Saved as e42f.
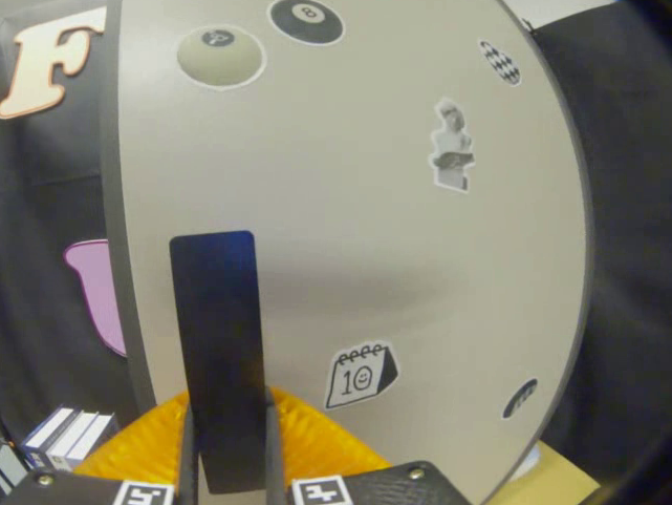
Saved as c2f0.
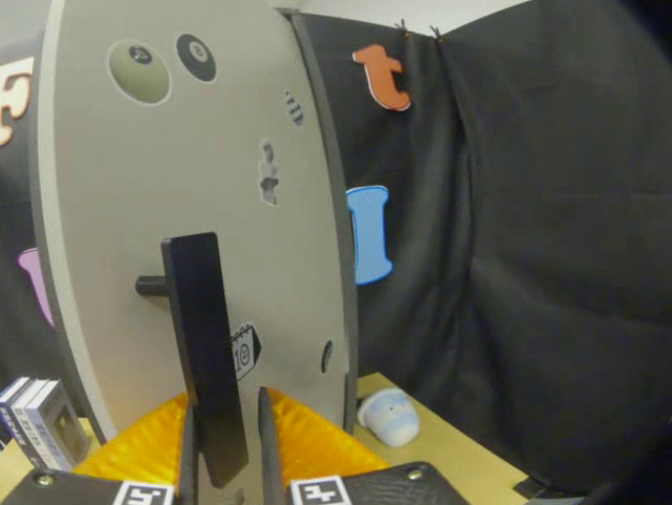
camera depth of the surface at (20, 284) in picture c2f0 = 169 millimetres
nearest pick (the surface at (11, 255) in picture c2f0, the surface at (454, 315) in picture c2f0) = the surface at (11, 255) in picture c2f0
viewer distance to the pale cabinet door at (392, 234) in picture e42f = 176 millimetres
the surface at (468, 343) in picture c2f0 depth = 346 millimetres
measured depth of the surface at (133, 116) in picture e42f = 128 millimetres
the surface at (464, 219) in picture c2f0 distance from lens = 326 millimetres
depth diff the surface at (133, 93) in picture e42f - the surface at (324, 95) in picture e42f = -32 millimetres
